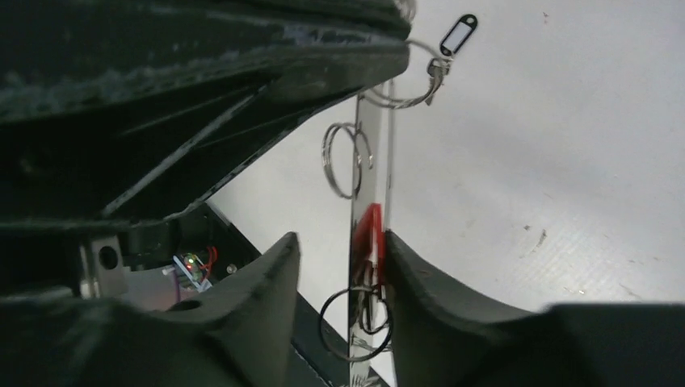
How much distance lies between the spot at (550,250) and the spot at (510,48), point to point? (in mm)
205
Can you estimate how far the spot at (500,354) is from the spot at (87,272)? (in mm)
91
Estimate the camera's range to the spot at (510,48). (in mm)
352
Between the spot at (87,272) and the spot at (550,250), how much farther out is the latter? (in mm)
249
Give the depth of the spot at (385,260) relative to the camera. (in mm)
123
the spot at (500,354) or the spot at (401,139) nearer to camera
spot at (500,354)
